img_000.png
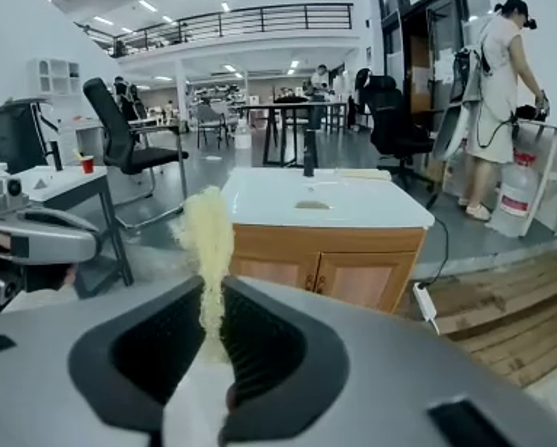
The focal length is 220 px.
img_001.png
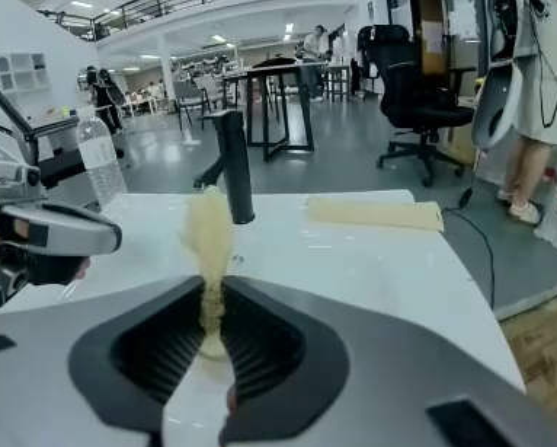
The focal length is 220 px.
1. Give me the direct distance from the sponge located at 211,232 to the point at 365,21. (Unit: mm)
6224
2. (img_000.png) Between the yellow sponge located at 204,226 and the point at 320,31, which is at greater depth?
point at 320,31
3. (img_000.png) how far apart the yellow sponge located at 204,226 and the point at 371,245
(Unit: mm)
583
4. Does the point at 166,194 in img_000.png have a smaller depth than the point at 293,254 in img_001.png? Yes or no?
No.
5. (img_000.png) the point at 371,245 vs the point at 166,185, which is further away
point at 166,185
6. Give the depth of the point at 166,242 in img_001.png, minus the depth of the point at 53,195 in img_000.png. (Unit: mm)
-273
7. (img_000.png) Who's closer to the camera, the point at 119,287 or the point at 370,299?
point at 370,299
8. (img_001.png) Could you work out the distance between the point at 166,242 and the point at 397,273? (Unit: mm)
340
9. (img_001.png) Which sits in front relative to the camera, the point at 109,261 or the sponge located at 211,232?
sponge located at 211,232
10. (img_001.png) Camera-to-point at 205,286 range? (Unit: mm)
102
